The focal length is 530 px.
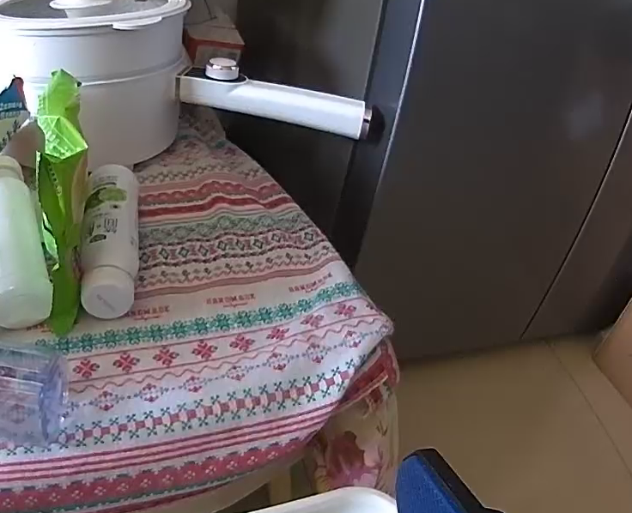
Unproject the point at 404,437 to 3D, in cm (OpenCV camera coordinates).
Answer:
(13.5, 25.3, 72.3)

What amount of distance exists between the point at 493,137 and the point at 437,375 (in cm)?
41.2

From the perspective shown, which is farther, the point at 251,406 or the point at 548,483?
the point at 548,483

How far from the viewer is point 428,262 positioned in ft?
2.200

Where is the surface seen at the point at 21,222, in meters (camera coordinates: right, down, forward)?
(-0.218, -0.029, 0.353)

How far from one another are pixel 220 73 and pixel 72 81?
18.3 centimetres

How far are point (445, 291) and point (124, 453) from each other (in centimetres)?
53.1

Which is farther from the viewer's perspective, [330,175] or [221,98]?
[330,175]

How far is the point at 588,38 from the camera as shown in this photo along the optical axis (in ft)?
1.797

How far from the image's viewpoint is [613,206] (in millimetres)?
776

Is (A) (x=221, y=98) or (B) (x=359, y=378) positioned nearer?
(B) (x=359, y=378)

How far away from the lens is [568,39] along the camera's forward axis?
53.7 cm

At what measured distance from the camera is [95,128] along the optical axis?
481 millimetres

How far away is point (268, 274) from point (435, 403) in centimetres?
46.3

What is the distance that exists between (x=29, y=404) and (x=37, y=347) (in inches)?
2.47

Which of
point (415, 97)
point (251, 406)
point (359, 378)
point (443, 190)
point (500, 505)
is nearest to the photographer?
point (251, 406)

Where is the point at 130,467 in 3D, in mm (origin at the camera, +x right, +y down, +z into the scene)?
(-108, 128, 287)

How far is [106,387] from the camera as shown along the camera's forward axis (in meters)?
0.321

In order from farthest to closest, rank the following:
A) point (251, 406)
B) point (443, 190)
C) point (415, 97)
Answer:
point (443, 190) → point (415, 97) → point (251, 406)

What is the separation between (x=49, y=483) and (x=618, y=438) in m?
0.949

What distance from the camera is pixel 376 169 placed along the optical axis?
0.569m

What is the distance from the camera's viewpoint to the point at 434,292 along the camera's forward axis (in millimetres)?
712

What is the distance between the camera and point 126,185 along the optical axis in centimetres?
43.6
